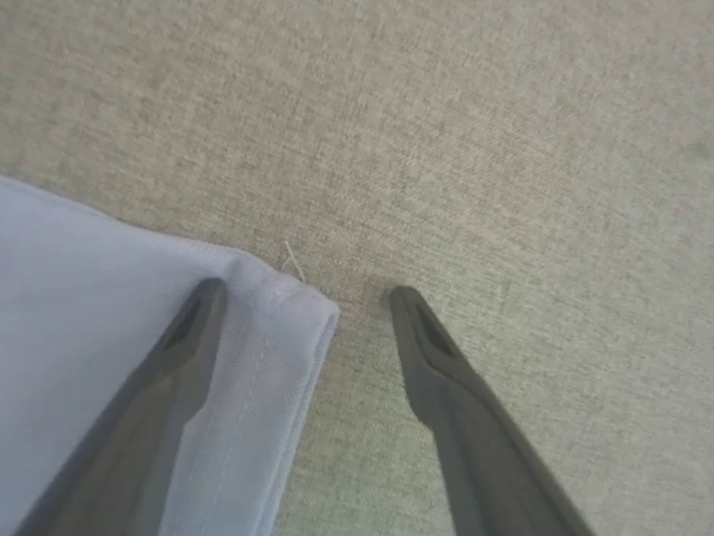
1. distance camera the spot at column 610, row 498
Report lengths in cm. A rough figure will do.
The depth is 15 cm.
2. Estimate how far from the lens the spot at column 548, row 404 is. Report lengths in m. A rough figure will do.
About 0.13 m from the camera.
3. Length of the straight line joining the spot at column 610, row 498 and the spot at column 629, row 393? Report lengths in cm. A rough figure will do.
Approximately 3 cm.
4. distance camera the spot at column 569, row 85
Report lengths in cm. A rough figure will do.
The camera is 13 cm from the spot at column 569, row 85.
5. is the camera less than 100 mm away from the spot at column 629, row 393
No
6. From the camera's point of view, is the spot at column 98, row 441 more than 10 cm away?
No
